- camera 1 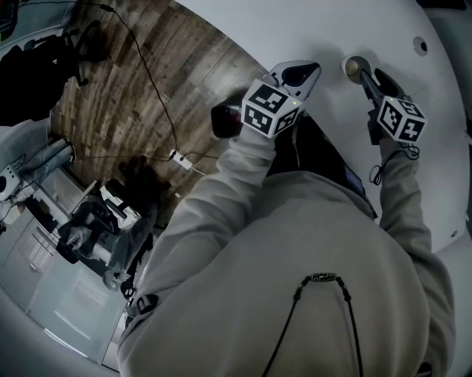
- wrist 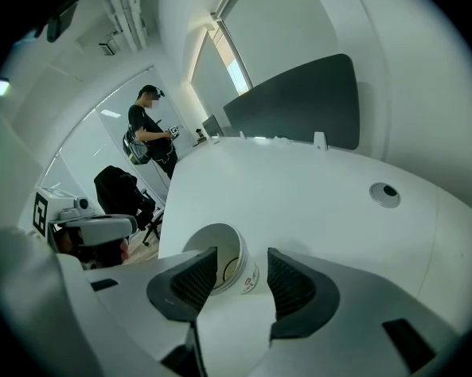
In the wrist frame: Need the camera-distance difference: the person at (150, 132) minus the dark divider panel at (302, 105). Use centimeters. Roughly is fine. 74
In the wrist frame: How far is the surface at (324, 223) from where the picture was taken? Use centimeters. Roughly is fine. 17
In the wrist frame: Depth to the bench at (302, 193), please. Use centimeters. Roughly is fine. 24
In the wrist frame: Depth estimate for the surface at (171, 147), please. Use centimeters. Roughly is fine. 124
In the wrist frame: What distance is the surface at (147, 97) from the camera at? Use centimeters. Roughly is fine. 95
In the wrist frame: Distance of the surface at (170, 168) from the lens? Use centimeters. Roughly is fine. 126
